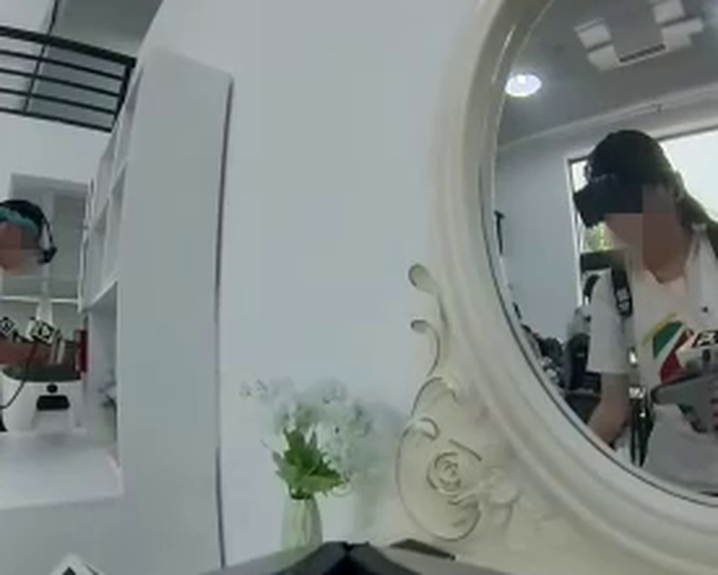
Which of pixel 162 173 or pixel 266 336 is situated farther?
pixel 162 173

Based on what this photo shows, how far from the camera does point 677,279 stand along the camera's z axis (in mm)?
277

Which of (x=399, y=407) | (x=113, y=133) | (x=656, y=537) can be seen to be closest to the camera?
(x=656, y=537)

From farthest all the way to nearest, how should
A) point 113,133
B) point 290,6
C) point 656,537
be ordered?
point 113,133, point 290,6, point 656,537

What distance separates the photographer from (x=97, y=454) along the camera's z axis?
1.025 m

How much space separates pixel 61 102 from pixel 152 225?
113.76 inches

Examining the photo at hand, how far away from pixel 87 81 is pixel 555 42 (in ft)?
12.371

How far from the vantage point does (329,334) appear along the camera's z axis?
598 mm

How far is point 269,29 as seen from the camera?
37.33 inches

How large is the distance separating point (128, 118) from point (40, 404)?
145.8 cm

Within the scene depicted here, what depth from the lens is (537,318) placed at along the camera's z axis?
1.190 feet

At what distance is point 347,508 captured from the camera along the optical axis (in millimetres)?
523

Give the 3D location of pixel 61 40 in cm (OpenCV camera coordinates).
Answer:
(-244.4, -218.5, 262.0)

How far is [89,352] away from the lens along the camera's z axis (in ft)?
4.201

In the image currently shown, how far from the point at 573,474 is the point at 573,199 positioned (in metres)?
0.254

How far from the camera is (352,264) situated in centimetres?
57.1

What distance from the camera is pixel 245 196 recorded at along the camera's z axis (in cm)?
90.1

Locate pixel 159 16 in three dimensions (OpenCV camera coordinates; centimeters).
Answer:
(-144.3, -207.3, 252.3)

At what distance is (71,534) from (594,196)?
1070 millimetres

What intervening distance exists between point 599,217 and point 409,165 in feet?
0.817

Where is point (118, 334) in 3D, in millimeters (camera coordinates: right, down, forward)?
(-540, 91, 789)

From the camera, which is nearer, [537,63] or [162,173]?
[537,63]

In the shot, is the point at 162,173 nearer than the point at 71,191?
Yes
